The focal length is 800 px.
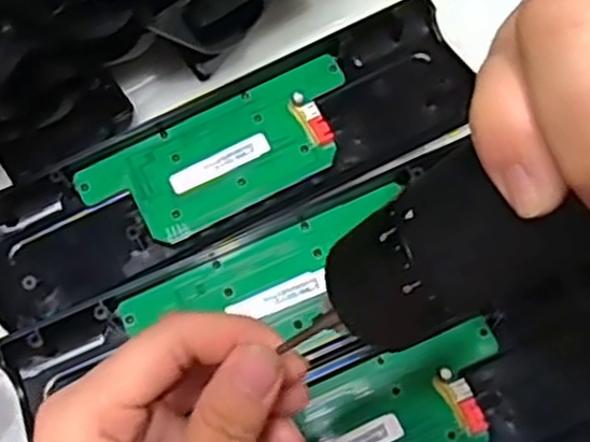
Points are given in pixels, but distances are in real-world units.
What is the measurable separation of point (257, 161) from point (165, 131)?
4.8 cm

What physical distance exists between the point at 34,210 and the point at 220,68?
0.117m

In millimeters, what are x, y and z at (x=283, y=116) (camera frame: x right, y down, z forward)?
(-6, -50, 382)

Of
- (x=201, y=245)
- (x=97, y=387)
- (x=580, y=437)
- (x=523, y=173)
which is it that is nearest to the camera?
(x=523, y=173)

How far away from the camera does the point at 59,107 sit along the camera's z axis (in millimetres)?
385

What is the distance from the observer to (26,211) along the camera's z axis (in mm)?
375

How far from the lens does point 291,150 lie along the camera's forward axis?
0.378 m

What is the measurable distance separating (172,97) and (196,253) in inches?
3.35

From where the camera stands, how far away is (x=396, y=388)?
1.108ft

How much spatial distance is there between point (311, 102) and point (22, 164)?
145 mm

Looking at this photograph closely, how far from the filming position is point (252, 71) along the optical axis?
1.313 feet

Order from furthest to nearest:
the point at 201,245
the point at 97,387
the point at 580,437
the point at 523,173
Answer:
the point at 201,245 > the point at 580,437 > the point at 97,387 > the point at 523,173

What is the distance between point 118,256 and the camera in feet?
1.218

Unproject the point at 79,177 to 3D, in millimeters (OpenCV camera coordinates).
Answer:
(-103, -20, 375)

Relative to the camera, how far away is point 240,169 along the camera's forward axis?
0.377 m

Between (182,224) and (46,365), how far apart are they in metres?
0.087

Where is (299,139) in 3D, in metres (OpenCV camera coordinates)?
(0.002, -0.039, 0.379)

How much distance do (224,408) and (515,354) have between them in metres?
0.156

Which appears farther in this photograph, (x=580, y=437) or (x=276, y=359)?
(x=580, y=437)

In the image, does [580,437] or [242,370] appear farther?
[580,437]

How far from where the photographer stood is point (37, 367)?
1.148 ft

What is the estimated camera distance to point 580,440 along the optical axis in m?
0.337

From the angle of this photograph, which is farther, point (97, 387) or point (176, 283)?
point (176, 283)
